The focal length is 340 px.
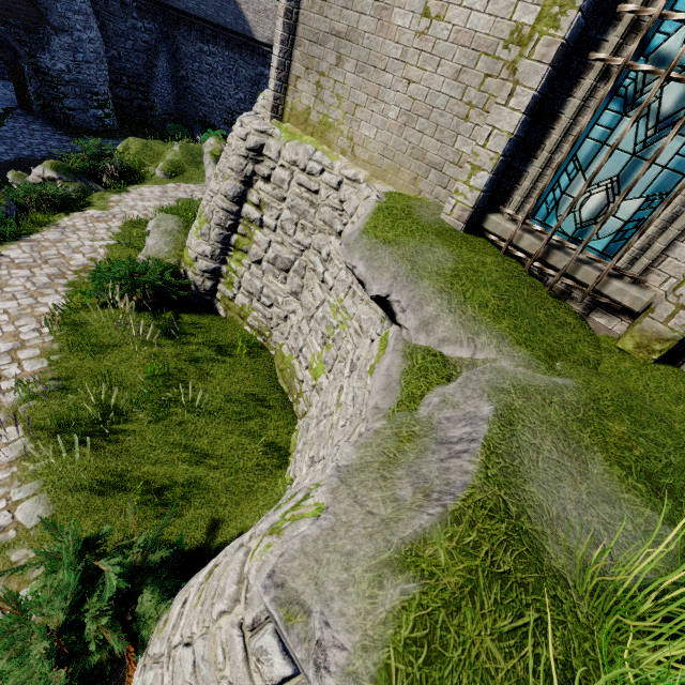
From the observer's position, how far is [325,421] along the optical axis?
17.2 ft

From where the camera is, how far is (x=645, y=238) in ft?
13.9

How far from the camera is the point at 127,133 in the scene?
85.0 feet

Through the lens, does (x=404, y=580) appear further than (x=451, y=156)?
No

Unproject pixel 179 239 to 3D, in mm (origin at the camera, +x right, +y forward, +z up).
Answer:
(-4408, 9250, 2789)

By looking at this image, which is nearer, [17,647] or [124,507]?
[17,647]

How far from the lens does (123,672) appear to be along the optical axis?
11.7 feet

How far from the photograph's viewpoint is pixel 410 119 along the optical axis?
558 cm

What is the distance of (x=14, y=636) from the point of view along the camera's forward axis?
330 centimetres

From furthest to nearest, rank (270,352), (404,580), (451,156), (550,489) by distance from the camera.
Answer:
(270,352) → (451,156) → (550,489) → (404,580)

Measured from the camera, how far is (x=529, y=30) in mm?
4289

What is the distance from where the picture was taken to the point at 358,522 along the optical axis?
200cm

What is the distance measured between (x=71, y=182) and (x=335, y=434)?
15428mm

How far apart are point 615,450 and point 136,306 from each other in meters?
9.04

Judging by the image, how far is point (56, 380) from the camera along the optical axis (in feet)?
20.2

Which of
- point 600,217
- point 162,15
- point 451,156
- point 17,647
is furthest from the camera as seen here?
point 162,15

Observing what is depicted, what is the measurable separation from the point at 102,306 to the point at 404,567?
28.5ft

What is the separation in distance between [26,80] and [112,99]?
236 inches

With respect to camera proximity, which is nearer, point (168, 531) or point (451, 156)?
point (168, 531)

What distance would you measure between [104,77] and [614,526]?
34.6 meters

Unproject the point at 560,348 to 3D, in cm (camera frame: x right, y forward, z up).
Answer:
(258, 405, -7)

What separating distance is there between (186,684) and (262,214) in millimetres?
7440

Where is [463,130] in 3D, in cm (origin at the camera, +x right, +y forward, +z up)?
(182, 513, 318)
